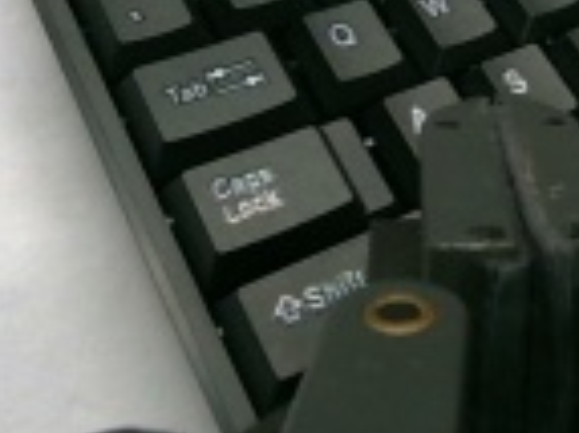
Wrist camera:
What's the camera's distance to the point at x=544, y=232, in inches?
2.9 inches
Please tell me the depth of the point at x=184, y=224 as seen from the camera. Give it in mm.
130 millimetres
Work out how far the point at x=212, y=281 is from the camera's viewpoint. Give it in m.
0.128 metres
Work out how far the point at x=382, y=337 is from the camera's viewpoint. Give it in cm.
6.6 centimetres
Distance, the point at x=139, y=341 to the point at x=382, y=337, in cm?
8.0 centimetres
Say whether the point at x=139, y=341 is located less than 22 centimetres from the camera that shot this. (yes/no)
yes
